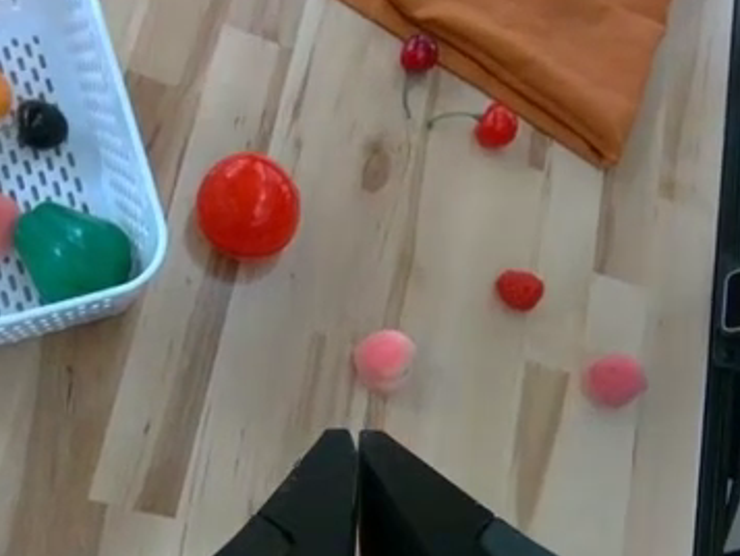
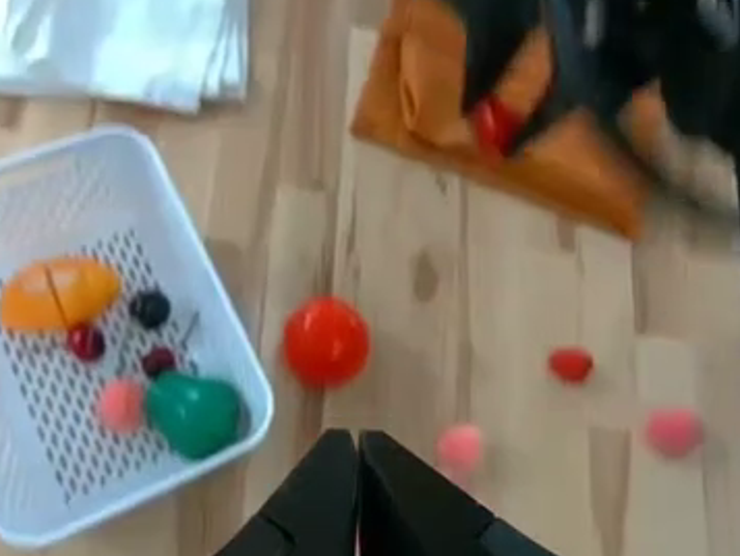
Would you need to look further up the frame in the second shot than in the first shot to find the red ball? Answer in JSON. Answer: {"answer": "no"}
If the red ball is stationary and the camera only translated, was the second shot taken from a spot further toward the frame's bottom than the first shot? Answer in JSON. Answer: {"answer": "no"}
